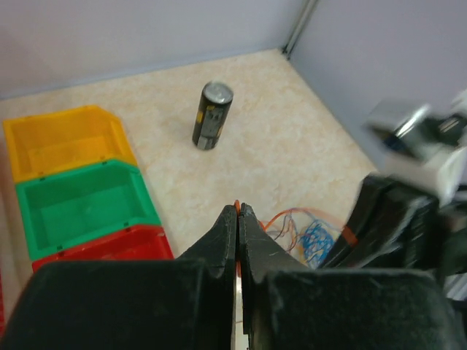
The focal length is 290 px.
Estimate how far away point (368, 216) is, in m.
0.213
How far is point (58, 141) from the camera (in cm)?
52.4
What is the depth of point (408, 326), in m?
0.029
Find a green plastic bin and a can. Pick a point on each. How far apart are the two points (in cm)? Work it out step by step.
Green plastic bin: pixel (71, 208), depth ≈ 48.4 cm
Can: pixel (216, 94), depth ≈ 50.5 cm
Difference across the image ≈ 31.7 cm
Depth difference = 50.5 - 48.4 = 2.1 cm
Total distance = √(difference across the image² + depth difference²) = √(31.7² + 2.1²) = 31.8 cm
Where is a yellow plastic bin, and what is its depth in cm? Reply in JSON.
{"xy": [51, 144], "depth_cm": 52.1}
